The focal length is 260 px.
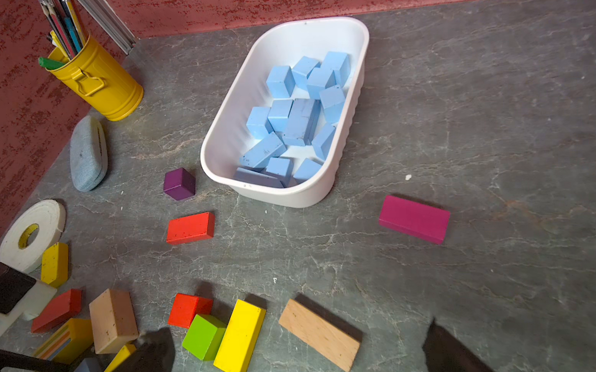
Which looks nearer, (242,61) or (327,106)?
(327,106)

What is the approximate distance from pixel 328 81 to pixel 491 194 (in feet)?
0.737

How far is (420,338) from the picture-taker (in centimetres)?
22.0

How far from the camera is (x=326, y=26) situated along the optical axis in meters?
0.359

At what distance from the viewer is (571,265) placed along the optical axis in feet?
0.704

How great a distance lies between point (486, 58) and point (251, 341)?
0.413 metres

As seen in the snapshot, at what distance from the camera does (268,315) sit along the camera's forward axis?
0.264 metres

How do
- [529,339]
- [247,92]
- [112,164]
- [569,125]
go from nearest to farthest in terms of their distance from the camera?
[529,339] < [569,125] < [247,92] < [112,164]

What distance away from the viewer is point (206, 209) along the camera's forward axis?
1.151 ft

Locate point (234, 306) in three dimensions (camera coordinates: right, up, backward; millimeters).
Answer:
(-70, -124, -279)

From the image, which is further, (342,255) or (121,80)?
(121,80)

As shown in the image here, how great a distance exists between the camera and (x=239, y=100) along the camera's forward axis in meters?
0.355

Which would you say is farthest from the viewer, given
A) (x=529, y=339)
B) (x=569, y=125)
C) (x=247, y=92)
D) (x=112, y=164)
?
(x=112, y=164)

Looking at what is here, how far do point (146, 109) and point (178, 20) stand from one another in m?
0.235

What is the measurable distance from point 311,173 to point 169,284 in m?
0.218

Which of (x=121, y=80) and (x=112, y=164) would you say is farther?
(x=121, y=80)

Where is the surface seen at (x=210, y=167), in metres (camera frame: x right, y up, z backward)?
(-0.102, 0.020, -0.298)

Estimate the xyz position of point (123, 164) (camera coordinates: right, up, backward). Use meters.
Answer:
(-0.305, 0.035, -0.448)

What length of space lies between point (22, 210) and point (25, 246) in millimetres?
98

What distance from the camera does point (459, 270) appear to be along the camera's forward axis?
0.235 m

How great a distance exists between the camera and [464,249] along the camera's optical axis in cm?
24.2

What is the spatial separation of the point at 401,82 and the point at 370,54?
0.074 meters

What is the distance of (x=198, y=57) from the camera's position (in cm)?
53.3
